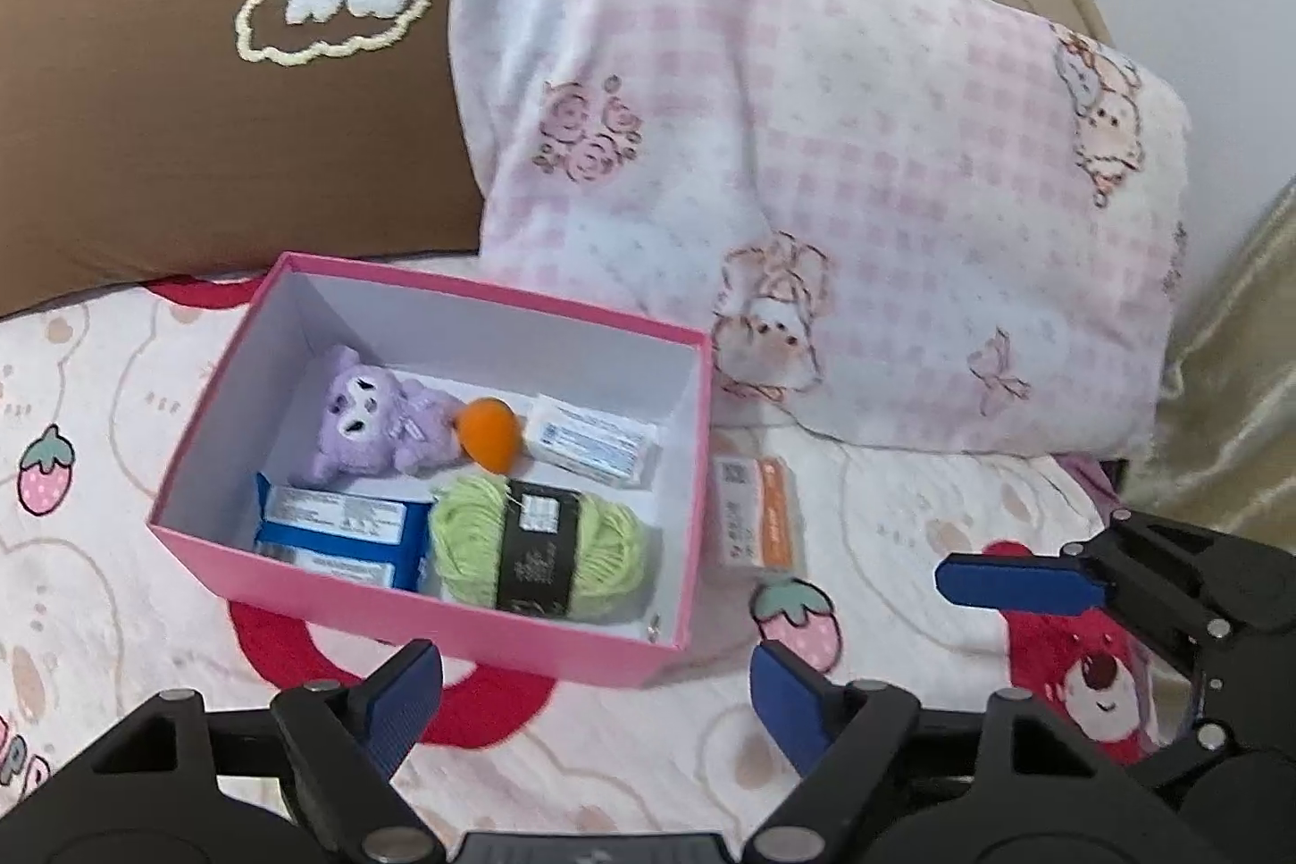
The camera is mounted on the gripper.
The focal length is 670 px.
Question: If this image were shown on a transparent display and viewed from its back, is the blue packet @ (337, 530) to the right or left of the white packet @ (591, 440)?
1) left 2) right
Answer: 2

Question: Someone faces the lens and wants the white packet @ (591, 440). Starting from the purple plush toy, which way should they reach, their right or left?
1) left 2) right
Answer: 1

